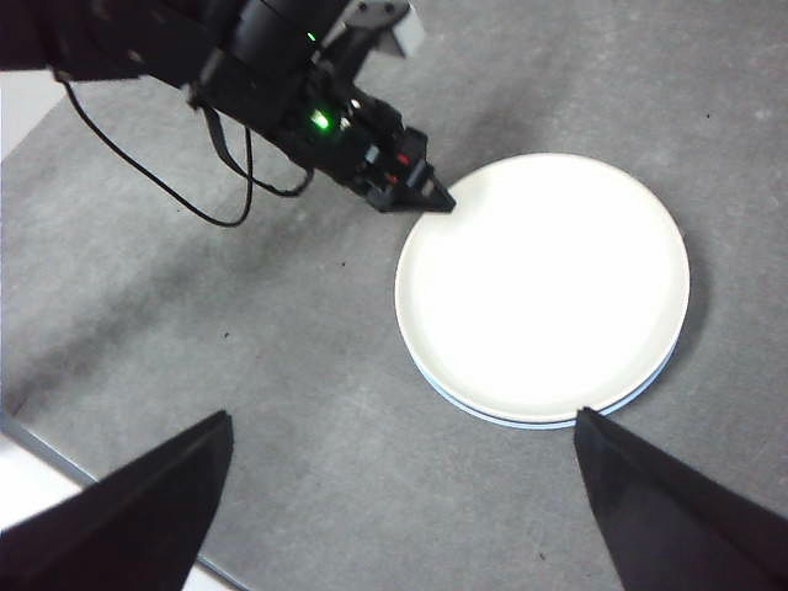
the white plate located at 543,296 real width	21.1 centimetres
